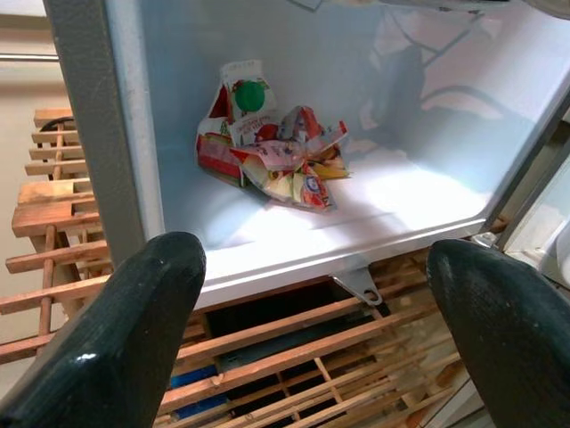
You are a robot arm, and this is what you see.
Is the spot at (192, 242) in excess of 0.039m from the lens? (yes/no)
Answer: Yes
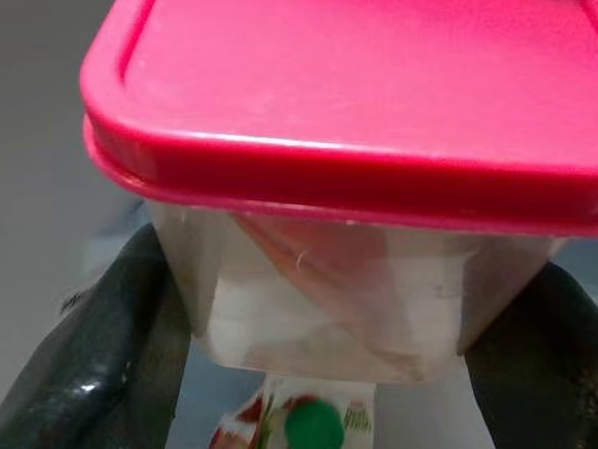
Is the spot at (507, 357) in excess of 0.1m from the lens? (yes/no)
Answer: No
